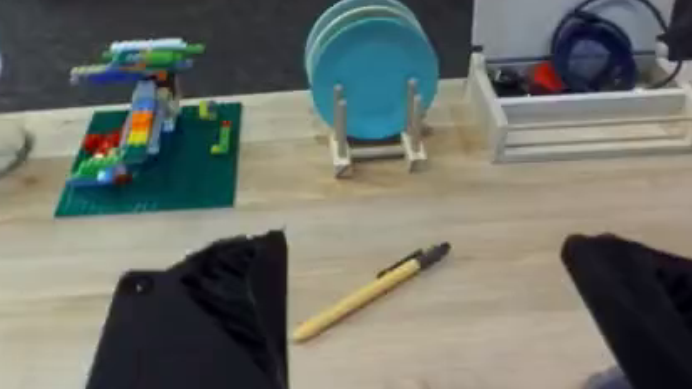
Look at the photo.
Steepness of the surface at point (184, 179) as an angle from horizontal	2°
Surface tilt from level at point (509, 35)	75°
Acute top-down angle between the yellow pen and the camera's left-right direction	38°
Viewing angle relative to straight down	48°
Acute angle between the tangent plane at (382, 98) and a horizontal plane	80°
